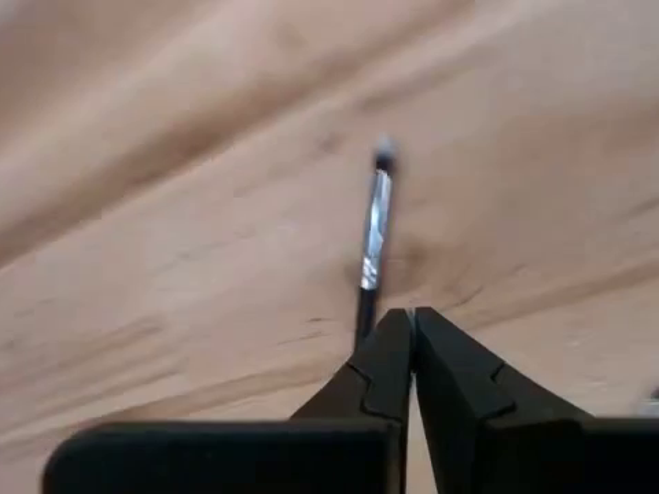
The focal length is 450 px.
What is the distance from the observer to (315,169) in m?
0.158

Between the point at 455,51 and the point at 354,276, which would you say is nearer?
the point at 455,51

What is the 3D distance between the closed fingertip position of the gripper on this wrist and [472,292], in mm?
50

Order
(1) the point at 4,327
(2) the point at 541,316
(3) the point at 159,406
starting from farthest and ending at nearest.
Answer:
(1) the point at 4,327
(3) the point at 159,406
(2) the point at 541,316

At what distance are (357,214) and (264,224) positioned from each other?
3.8 centimetres

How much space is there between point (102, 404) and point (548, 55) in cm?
25.8

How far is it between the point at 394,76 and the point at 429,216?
0.151ft

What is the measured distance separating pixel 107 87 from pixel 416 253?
13.5 cm

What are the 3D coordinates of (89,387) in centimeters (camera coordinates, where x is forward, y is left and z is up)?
(24.4, 12.4, -7.3)

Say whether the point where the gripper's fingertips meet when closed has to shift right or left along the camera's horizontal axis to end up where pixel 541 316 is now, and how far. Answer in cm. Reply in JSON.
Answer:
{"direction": "right", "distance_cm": 4.9}

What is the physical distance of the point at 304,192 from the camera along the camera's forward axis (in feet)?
0.533

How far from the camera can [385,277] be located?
0.160m

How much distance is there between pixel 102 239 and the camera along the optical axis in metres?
0.207

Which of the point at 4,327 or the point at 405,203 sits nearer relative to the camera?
the point at 405,203

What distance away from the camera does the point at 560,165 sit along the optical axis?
12.7 centimetres

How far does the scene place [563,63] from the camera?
11.9cm

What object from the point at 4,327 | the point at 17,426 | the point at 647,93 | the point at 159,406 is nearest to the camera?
the point at 647,93

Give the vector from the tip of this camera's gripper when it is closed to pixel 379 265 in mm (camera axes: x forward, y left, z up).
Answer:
(52, 3, 12)

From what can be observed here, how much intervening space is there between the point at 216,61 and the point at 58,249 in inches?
4.88

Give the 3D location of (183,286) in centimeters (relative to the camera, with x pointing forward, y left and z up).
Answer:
(19.8, 6.2, -1.7)

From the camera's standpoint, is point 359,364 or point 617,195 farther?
point 617,195

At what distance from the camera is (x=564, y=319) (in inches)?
5.50

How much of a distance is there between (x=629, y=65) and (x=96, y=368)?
259 millimetres

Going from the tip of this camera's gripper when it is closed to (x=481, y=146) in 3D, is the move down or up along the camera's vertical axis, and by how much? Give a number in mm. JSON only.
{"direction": "up", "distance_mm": 50}

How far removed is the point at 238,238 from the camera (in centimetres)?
17.9

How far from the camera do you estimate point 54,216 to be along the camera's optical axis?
213mm

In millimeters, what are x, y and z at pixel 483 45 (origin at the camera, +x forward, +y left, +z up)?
(126, -45, 59)
